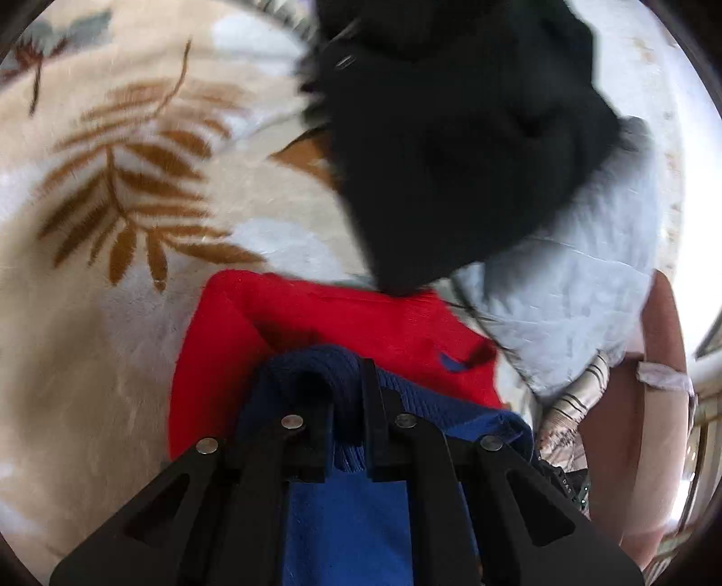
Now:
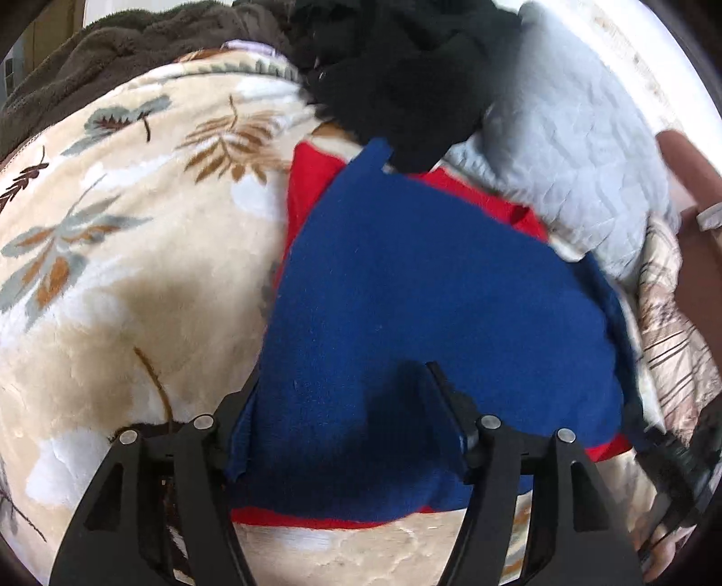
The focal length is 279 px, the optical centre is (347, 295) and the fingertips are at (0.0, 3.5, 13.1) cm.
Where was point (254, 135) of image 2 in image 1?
[176, 153]
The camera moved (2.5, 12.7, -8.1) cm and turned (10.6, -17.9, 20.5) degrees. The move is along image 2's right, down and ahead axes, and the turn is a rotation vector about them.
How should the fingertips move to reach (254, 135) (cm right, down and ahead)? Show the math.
Match in image 1: (176, 153)
Lens distortion: too large to triangulate
Depth by eye ≈ 21.9 cm
Right of the camera ≈ -8.7 cm
Down from the camera ≈ -14.9 cm
Offset = (right, down, depth) - fingertips = (-8.7, -14.9, 21.9) - (0.0, 3.5, 13.1) = (-8.7, -18.4, 8.8) cm
If I closed now, would that point be between the fingertips? no
